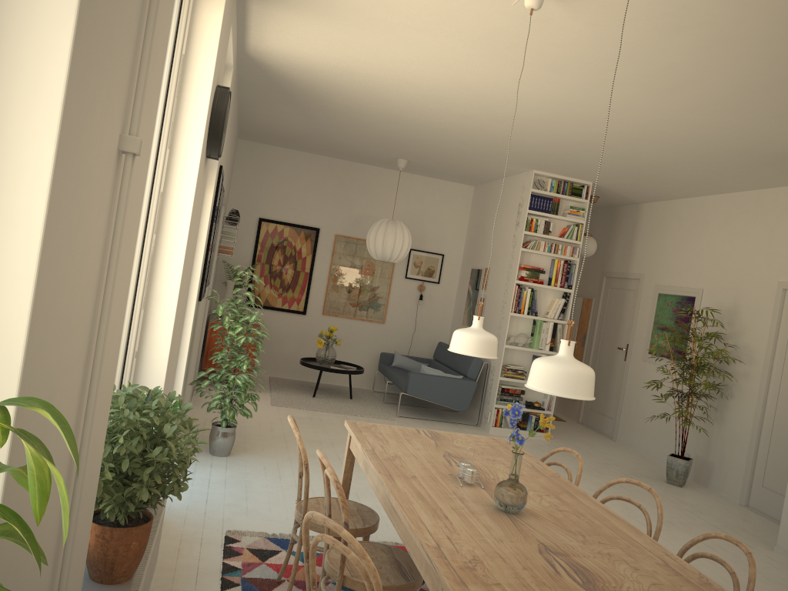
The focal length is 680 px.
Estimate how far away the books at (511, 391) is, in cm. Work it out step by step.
Opposite edges: (499, 389), (525, 394)
Real span ~ 29.0 cm
Apparent span = sqrt((525 - 499)**2 + (394 - 389)**2) = 26 px
Depth = focal length * real span / apparent span = 680 * 29.0 / 26 = 758.5 cm
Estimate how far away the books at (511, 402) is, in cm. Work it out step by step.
Opposite edges: (496, 403), (521, 402)
Real span ~ 28.6 cm
Apparent span = sqrt((521 - 496)**2 + (403 - 402)**2) = 25 px
Depth = focal length * real span / apparent span = 680 * 28.6 / 25 = 777.9 cm
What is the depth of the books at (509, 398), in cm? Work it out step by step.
Opposite edges: (496, 397), (522, 399)
Real span ~ 28.7 cm
Apparent span = sqrt((522 - 496)**2 + (399 - 397)**2) = 26 px
Depth = focal length * real span / apparent span = 680 * 28.7 / 26 = 750.6 cm
